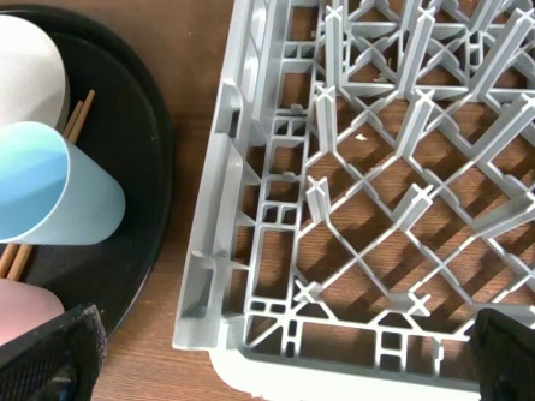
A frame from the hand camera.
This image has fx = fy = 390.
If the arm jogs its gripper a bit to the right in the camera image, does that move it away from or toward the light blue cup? away from
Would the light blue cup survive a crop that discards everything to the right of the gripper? yes
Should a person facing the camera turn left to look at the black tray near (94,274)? no
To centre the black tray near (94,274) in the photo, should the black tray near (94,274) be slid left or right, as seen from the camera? right
